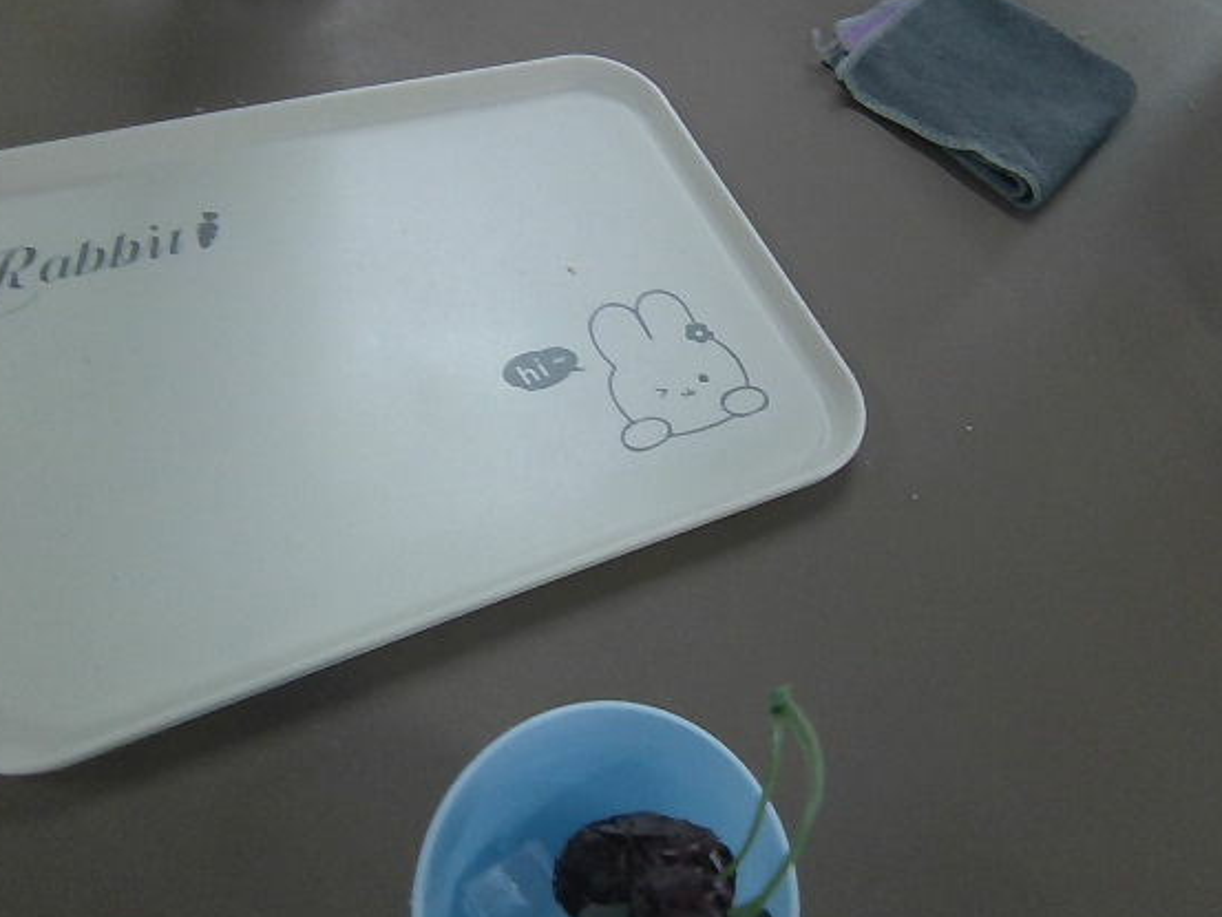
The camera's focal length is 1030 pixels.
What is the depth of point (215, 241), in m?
0.372
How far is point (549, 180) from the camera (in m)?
0.418
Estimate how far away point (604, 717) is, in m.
0.222
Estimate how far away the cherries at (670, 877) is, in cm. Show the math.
Real size ~ 3.8 cm
Endpoints: (555, 877), (734, 877)
Apparent size = 734 - 555 = 179 px
Depth = focal length * real size / apparent size = 1030 * 3.8 / 179 = 21.9 cm
